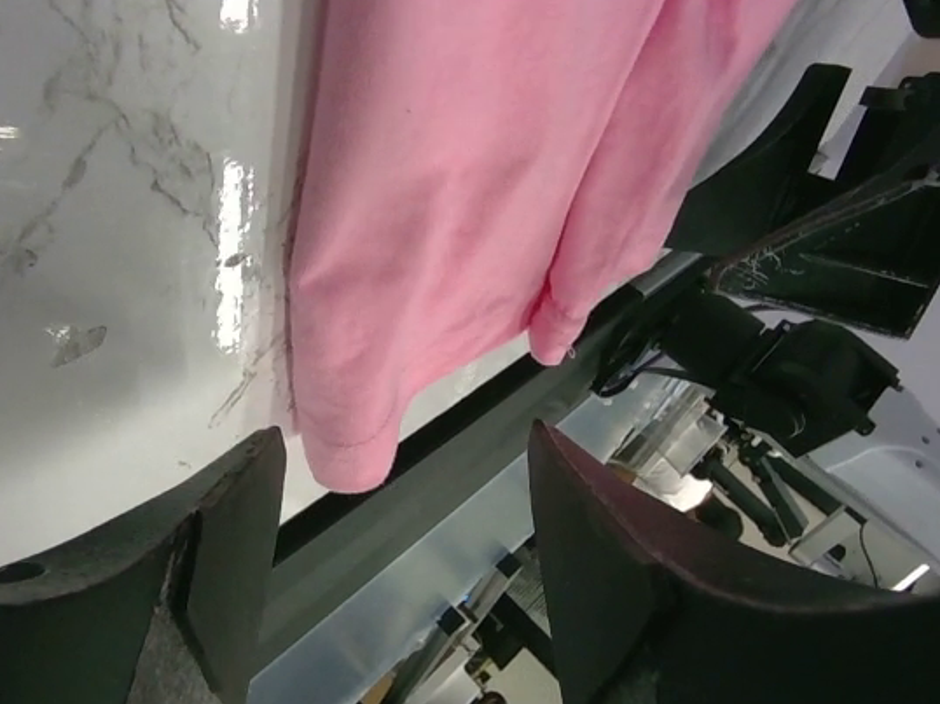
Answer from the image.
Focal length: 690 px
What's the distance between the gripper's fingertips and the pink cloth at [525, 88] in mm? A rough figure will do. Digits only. 89
